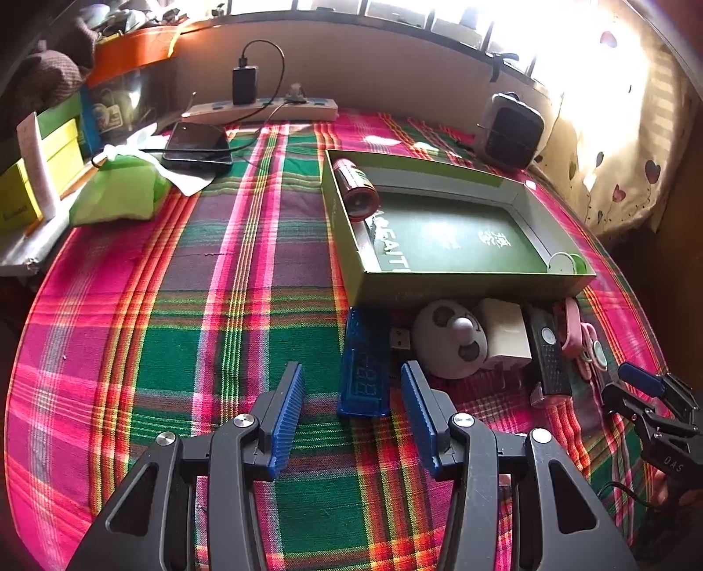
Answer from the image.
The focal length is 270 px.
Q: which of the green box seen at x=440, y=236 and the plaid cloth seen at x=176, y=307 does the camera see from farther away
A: The green box is further.
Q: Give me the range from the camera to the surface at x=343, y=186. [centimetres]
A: It's 18.1 cm away.
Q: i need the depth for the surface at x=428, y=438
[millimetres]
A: Roughly 73 mm from the viewpoint.
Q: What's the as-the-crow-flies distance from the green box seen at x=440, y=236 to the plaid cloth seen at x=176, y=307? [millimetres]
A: Looks like 197 mm.
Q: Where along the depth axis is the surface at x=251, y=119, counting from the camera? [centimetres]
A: The depth is 33.0 cm.
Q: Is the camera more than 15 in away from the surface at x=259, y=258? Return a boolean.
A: false
